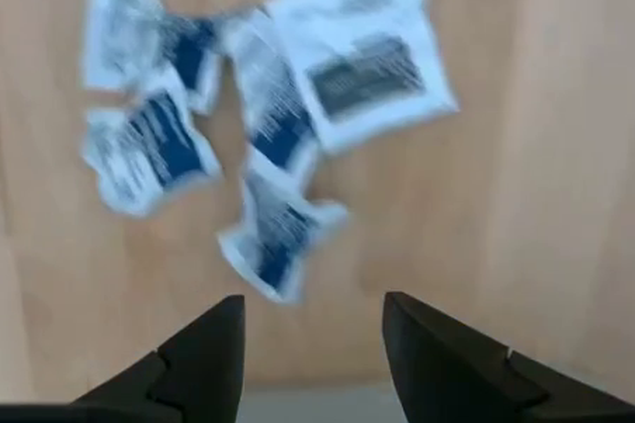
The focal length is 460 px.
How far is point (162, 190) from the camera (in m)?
0.172
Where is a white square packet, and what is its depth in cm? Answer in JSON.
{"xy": [353, 21], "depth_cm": 15.1}
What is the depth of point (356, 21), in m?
0.151
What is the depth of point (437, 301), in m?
0.184
